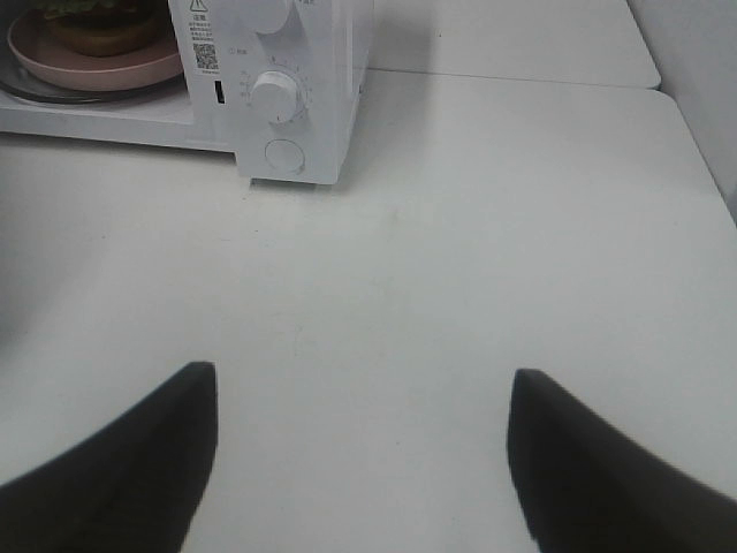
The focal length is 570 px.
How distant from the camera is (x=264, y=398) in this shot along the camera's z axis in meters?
0.394

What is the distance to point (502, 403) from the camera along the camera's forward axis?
1.291 ft

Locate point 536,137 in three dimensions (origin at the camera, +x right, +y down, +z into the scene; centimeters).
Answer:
(17.3, -12.2, 59.9)

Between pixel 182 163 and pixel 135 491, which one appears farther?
pixel 182 163

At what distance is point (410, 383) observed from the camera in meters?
0.404

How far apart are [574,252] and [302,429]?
271mm

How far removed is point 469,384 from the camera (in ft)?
1.324

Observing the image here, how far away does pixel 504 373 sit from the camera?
40.9 centimetres

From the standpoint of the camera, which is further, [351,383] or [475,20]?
[475,20]

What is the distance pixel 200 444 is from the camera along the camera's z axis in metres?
0.105

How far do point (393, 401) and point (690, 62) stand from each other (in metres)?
0.499

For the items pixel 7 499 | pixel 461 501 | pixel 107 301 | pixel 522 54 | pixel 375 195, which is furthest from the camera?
pixel 522 54

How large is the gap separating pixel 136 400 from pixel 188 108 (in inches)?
10.83

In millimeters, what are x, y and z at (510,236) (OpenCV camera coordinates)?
(123, -17, 502)

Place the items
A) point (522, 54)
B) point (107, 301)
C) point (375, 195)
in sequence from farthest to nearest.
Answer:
1. point (522, 54)
2. point (375, 195)
3. point (107, 301)

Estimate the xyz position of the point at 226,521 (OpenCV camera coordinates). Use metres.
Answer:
(-0.084, 0.155, 0.340)

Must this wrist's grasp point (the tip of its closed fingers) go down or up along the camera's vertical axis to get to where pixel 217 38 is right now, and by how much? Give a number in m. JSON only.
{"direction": "up", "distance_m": 0.191}

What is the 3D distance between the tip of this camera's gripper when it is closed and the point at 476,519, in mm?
262

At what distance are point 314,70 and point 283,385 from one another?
235 millimetres

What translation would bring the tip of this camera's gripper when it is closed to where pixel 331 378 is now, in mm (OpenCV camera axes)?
(-27, 55, 284)

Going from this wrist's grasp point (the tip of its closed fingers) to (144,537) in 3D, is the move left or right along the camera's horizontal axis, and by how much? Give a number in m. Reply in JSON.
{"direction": "left", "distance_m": 0.031}

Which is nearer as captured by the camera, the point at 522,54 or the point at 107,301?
the point at 107,301

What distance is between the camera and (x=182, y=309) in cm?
44.3

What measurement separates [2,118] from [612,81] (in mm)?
643

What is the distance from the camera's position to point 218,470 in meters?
0.360

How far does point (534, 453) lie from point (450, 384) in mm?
301

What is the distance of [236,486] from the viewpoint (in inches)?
13.92
